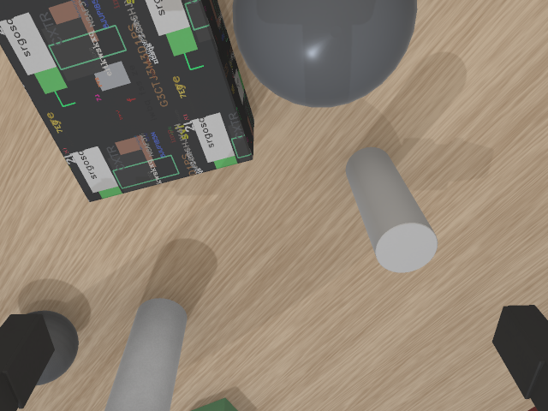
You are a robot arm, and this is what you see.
viewer distance to the ball located at (323, 45): 5.5in
viewer distance to point (459, 354): 12.3in
viewer distance to the cylinder located at (390, 212): 7.0in
viewer distance to the box located at (131, 87): 6.4in
